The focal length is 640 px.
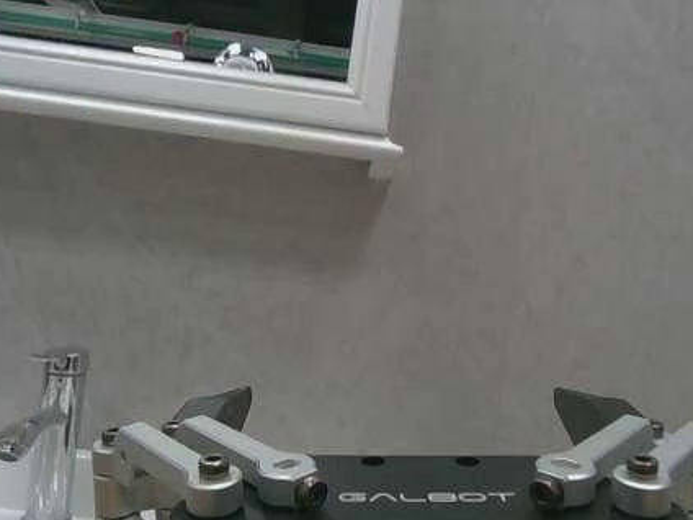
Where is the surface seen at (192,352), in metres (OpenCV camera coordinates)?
(-0.181, 0.109, 0.759)

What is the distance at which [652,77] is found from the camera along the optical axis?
79.3cm

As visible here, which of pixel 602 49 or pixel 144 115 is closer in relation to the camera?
pixel 144 115

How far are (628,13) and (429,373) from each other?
0.525 meters

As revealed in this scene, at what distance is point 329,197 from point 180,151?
0.187m

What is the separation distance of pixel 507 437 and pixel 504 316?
14.4cm

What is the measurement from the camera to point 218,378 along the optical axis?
0.757 meters

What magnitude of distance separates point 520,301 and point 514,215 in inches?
4.19

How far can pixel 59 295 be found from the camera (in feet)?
2.497

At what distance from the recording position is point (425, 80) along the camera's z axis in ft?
2.584

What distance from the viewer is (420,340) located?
76.5 cm

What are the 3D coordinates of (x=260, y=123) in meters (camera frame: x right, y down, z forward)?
(-0.089, -0.142, 0.670)

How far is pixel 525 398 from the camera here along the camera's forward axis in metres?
0.761

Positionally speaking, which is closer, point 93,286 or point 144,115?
point 144,115

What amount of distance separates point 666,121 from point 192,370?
0.661m

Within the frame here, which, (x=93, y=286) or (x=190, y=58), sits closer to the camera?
(x=190, y=58)

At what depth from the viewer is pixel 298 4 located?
695 mm

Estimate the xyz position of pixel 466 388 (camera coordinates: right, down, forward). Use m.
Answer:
(0.144, 0.154, 0.761)

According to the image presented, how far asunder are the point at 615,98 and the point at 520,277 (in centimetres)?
25.9

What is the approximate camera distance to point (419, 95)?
786mm

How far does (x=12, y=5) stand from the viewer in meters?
0.688
